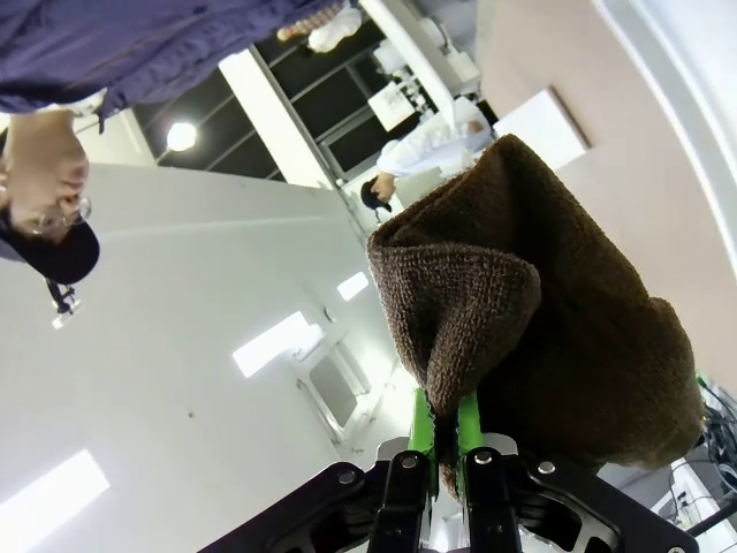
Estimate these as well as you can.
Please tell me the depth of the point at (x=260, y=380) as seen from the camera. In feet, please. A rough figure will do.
8 feet.
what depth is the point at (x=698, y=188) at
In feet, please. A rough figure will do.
1 foot.
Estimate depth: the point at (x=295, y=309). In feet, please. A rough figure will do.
11 feet.
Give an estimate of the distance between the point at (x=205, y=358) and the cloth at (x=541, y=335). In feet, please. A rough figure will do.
8 feet.
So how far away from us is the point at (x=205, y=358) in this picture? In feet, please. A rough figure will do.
7 feet.
